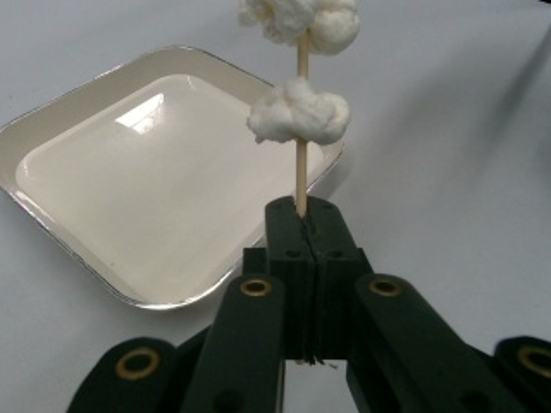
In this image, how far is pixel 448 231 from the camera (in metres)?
0.20

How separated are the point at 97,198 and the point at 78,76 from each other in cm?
11.8

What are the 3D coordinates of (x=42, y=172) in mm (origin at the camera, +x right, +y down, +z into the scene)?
(-127, -18, 197)

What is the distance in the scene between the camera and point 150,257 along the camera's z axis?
172mm

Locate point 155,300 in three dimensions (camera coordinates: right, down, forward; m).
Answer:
(-0.052, 0.041, 0.160)

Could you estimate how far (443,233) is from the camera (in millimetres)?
198

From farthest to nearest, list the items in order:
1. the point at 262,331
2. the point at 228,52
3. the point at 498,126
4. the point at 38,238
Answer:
1. the point at 228,52
2. the point at 498,126
3. the point at 38,238
4. the point at 262,331

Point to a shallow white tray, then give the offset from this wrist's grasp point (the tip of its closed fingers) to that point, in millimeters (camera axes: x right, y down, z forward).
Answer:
[135,198], offset (-78, -12, 78)

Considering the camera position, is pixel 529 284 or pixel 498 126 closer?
pixel 529 284

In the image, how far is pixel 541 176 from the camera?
0.23m

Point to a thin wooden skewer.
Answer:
(300, 172)

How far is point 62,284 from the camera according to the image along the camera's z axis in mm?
162

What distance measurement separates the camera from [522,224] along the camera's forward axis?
206 mm

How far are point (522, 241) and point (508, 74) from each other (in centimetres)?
16.7

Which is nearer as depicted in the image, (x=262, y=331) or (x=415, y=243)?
(x=262, y=331)

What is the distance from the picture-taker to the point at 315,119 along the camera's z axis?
0.307 ft

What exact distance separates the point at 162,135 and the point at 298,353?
0.18m

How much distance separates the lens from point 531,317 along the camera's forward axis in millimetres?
173

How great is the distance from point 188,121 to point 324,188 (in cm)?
9.5
